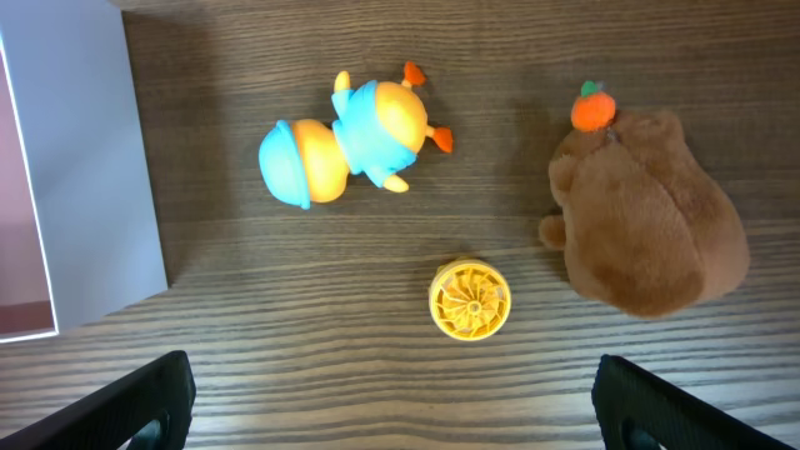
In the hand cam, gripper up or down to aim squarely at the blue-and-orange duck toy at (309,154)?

up

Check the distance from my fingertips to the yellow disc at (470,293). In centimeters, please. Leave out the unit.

16.3

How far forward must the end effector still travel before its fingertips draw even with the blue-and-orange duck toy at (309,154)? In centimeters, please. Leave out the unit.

15.3

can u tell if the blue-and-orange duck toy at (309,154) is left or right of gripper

left

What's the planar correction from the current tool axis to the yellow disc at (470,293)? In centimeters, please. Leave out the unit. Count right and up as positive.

[4.5, -7.2]

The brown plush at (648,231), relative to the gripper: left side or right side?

right

